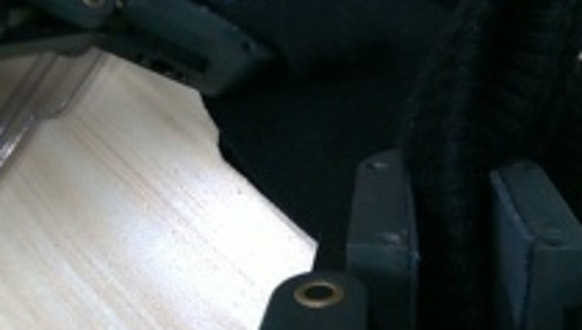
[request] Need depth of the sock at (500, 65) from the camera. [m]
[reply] 0.09 m
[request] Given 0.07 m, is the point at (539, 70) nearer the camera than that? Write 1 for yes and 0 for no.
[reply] 0
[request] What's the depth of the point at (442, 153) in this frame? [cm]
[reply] 9 cm
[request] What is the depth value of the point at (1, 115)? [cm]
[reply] 22 cm
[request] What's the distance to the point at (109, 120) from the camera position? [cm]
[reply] 21 cm
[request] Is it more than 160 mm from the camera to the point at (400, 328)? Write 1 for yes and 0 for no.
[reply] 0
